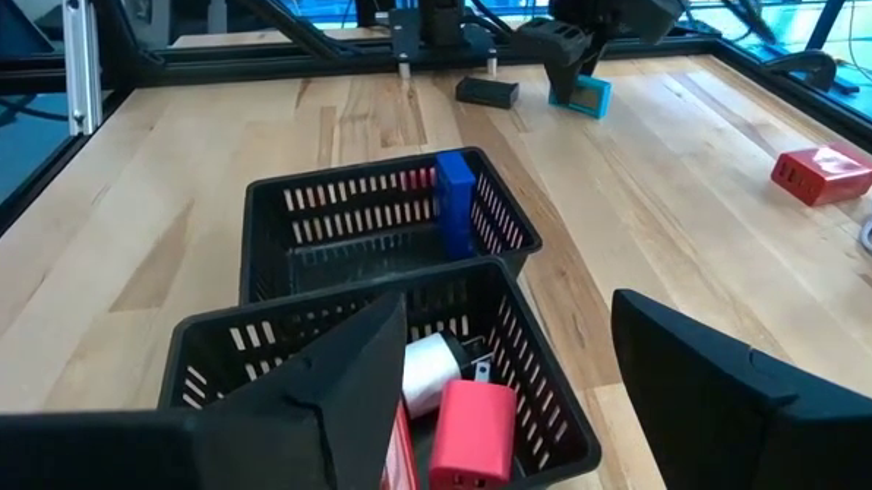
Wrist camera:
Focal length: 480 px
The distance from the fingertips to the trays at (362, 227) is 236 millimeters.
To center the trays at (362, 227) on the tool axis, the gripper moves 88 millimeters left and 60 millimeters down.
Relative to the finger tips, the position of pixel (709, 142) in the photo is higher.
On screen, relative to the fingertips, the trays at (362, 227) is higher.
